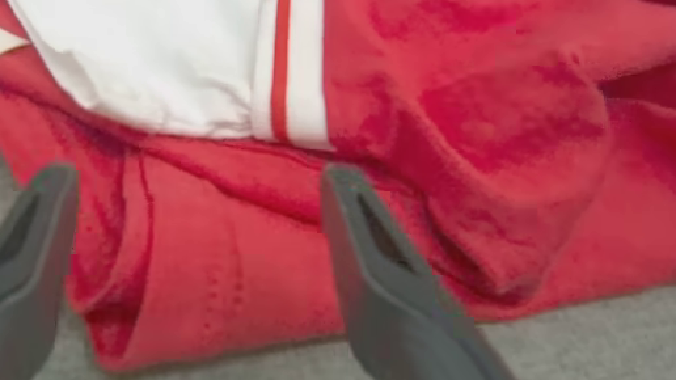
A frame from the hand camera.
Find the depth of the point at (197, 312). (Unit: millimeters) It's 117 mm away.
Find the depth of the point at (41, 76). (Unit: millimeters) It's 141 mm away.
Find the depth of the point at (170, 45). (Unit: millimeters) It's 152 mm away.
